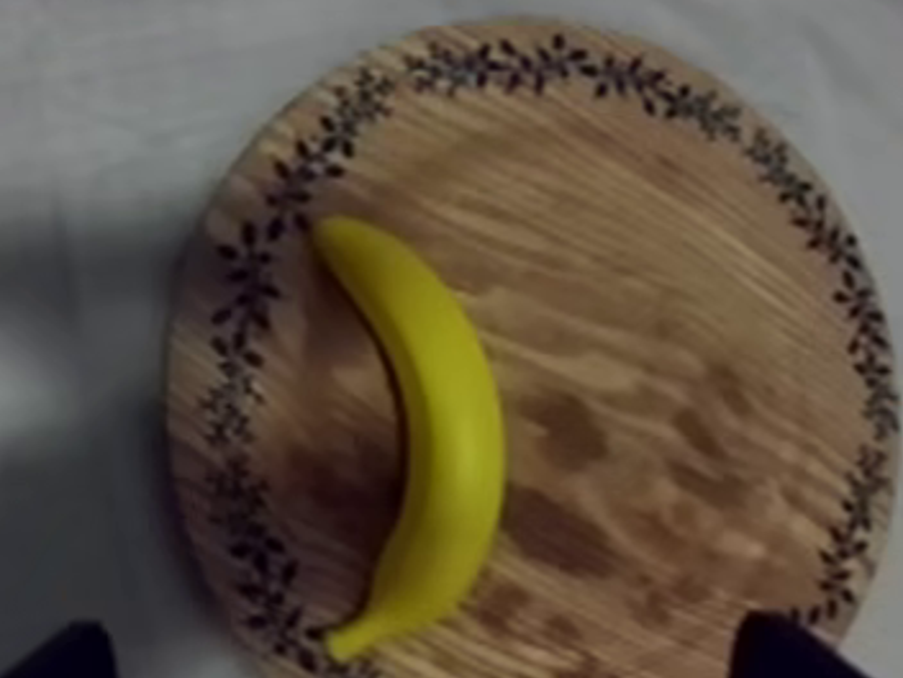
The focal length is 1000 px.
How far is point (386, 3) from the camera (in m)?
0.36
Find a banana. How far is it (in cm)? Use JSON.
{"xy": [450, 407], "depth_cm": 32.0}
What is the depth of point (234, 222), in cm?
32.7
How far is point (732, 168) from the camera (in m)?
0.40
